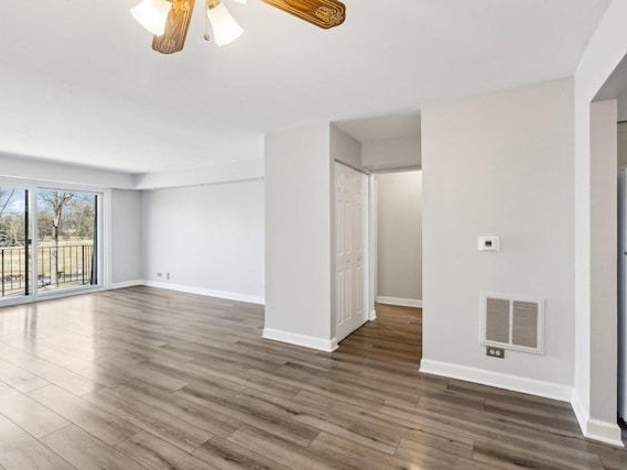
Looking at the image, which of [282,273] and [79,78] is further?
[282,273]

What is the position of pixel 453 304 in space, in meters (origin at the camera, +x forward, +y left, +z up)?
(2.91, -1.22, -0.61)

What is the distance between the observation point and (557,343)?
2.58 metres

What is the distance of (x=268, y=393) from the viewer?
2.63m

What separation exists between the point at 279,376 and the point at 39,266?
549 cm

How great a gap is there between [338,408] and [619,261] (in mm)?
2130

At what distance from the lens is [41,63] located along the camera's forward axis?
7.14 ft

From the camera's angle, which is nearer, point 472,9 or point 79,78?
point 472,9

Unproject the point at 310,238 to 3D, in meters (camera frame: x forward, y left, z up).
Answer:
(3.60, 0.04, -0.04)

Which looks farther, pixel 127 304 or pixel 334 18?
pixel 127 304

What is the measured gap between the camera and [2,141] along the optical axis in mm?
4136

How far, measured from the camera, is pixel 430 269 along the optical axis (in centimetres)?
300

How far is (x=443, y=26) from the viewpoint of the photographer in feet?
6.11

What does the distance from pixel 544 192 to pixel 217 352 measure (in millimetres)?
3338

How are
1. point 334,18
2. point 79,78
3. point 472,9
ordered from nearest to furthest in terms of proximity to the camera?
1. point 334,18
2. point 472,9
3. point 79,78

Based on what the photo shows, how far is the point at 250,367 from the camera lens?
10.2ft

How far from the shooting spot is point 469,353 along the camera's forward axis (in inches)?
113

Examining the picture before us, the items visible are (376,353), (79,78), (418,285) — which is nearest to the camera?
(79,78)

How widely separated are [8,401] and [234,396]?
5.63 feet

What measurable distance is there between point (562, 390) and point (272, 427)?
2.20 meters

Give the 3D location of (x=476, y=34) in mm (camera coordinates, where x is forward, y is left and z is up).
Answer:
(1945, -944, 1165)

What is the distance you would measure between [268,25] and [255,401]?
255 cm

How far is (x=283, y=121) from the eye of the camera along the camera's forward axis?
346 cm
